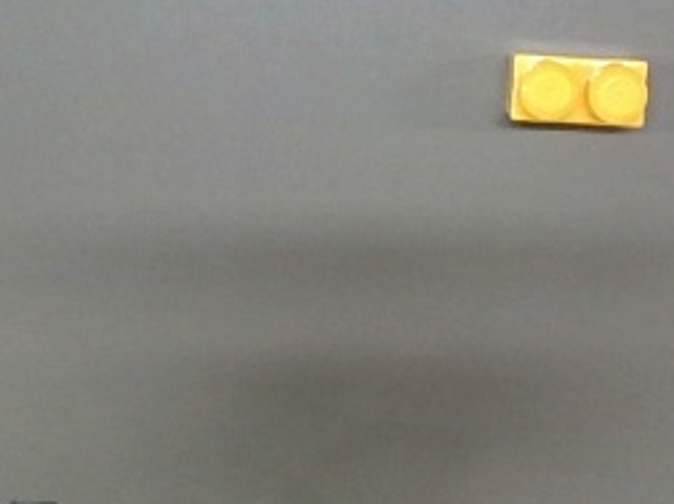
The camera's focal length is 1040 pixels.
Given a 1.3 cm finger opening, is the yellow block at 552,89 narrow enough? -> No.
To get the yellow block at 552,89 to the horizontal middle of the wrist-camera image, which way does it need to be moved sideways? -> Left.
